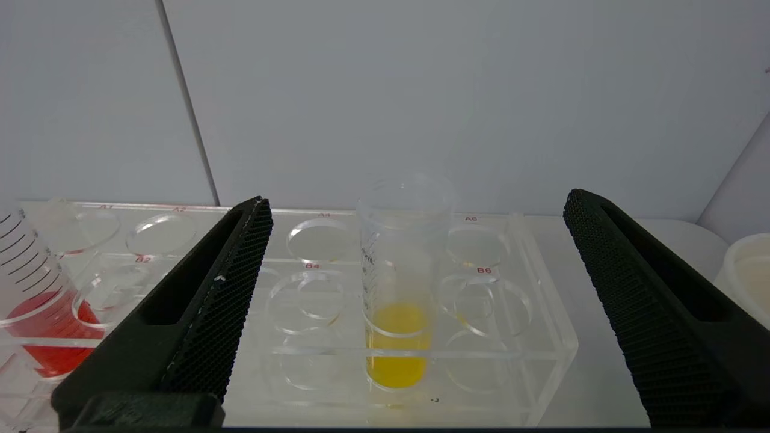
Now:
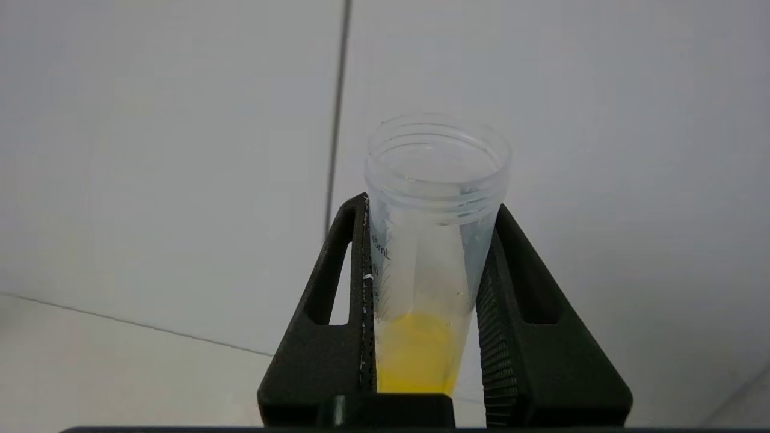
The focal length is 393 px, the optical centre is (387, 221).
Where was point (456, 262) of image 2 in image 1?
moved
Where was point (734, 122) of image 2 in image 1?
out of view
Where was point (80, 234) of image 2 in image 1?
out of view
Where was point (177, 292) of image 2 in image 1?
out of view
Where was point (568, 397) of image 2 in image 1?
on the gripper
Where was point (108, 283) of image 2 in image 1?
out of view
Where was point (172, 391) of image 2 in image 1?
out of view
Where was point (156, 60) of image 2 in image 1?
out of view
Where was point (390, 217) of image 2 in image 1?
moved
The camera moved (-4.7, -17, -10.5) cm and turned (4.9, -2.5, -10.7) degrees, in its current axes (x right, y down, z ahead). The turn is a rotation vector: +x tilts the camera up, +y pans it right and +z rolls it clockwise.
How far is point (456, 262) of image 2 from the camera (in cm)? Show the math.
In image 1: it moved, so can't triangulate
Depth: about 9.6 cm
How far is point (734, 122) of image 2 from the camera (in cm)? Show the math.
In image 1: out of view, so can't triangulate
Depth: about 23.9 cm
